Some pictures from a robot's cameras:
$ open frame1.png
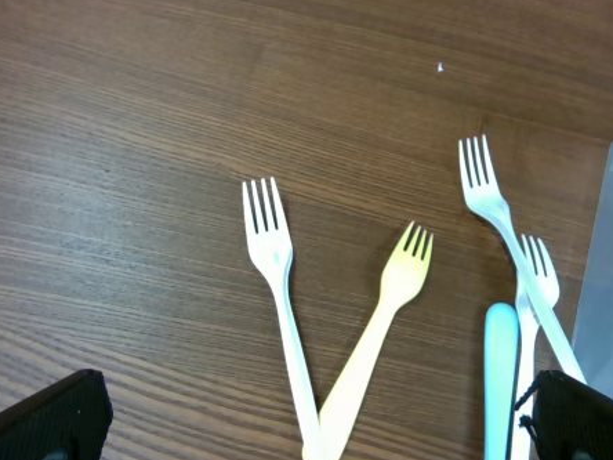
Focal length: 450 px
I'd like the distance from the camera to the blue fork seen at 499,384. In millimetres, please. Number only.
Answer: 264
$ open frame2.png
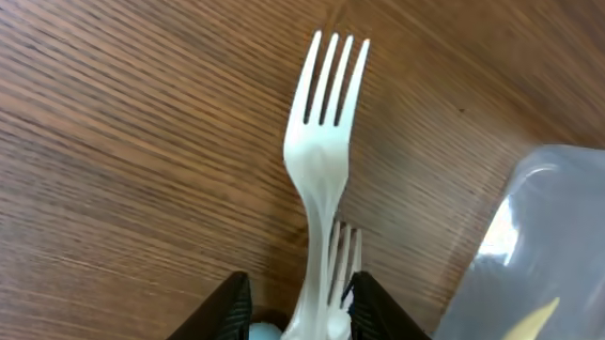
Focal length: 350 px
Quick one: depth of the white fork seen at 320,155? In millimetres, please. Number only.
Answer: 135
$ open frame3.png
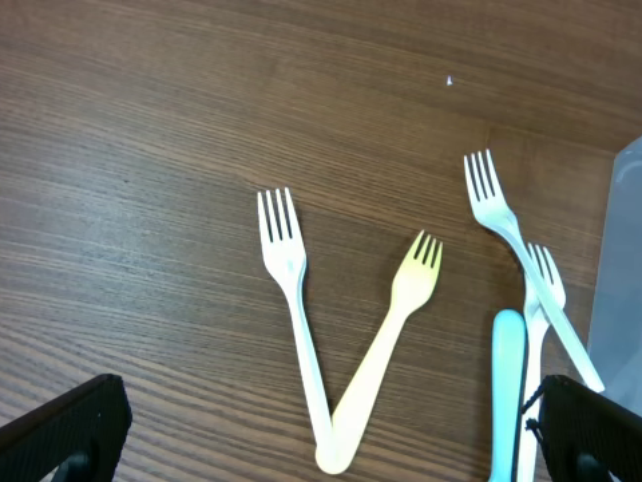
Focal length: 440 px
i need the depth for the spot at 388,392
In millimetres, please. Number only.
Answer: 265
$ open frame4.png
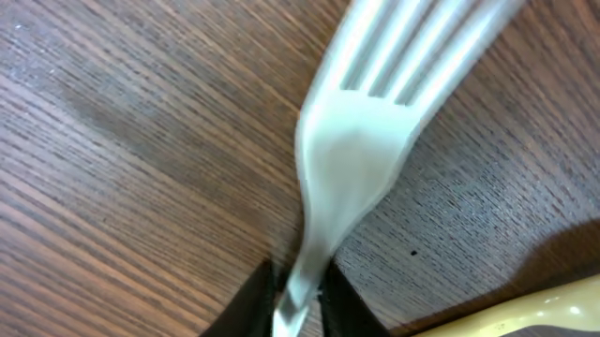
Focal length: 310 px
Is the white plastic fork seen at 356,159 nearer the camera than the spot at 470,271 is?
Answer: Yes.
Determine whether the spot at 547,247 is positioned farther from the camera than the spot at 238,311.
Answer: Yes.
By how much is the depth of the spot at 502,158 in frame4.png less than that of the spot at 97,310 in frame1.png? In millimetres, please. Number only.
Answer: 182
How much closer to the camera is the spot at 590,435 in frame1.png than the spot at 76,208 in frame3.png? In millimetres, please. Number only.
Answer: 202
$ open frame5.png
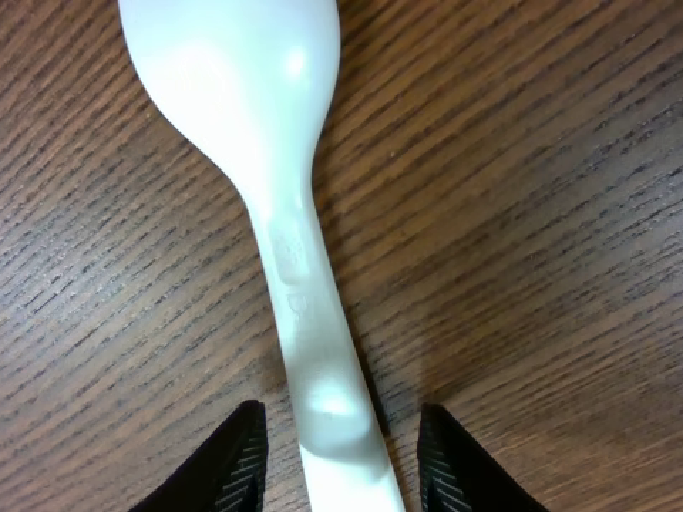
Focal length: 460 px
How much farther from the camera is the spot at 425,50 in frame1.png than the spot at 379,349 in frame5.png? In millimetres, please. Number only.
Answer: 226
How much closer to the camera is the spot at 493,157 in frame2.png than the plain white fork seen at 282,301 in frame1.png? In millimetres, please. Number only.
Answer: 95
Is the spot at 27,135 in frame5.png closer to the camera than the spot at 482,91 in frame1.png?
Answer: Yes.
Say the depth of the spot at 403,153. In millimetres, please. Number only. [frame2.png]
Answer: 151
